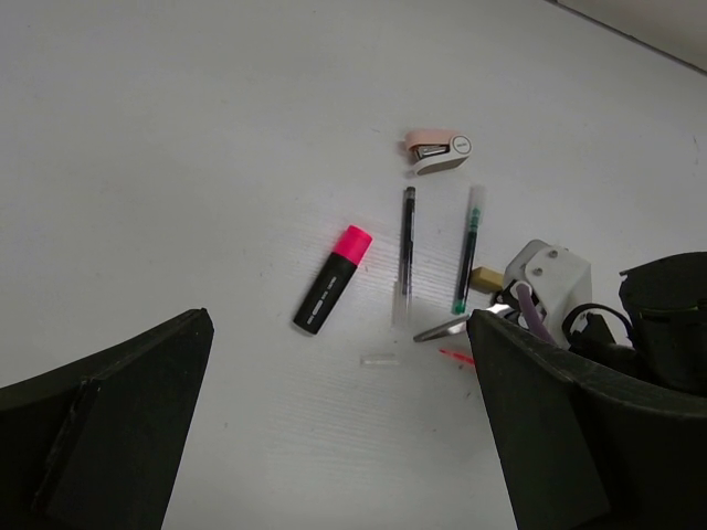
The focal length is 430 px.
- Tell me how far into the scene the surface at (x=667, y=190) sits, measured from the camera. (Unit: cm)
= 54.5
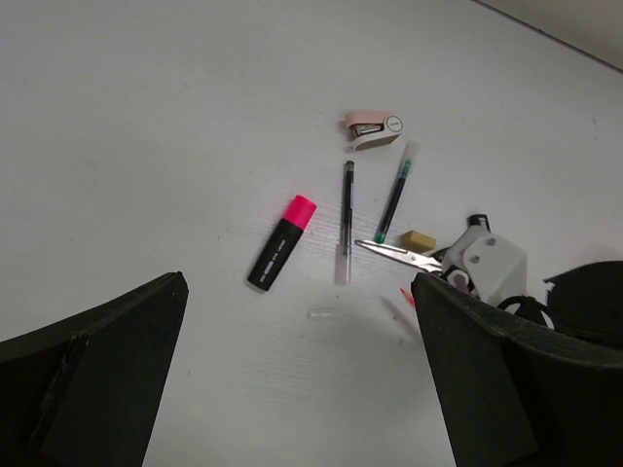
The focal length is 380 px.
- Tell me how far into the scene the surface at (x=303, y=77) sits, measured from the camera. (Unit: cm)
= 45.1
